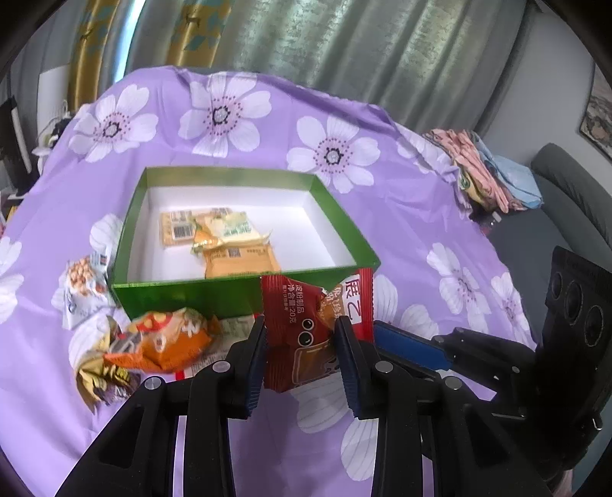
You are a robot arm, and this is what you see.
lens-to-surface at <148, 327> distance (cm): 14
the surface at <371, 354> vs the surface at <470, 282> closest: surface at <371, 354>
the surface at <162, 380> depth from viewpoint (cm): 7
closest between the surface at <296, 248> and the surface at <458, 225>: surface at <296, 248>
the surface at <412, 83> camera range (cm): 81
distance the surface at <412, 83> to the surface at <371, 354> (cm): 126
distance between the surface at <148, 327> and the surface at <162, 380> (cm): 10
